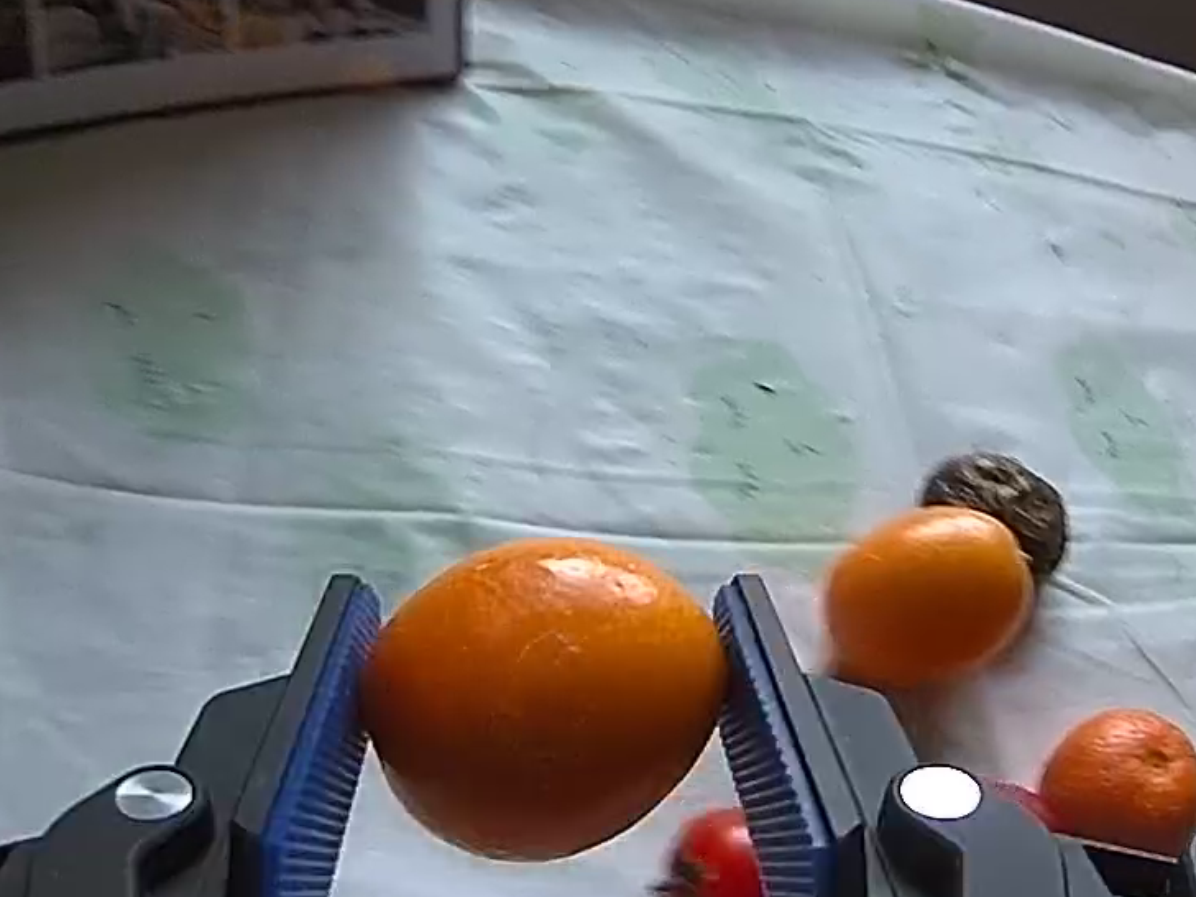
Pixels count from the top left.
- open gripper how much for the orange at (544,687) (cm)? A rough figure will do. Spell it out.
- Four centimetres.
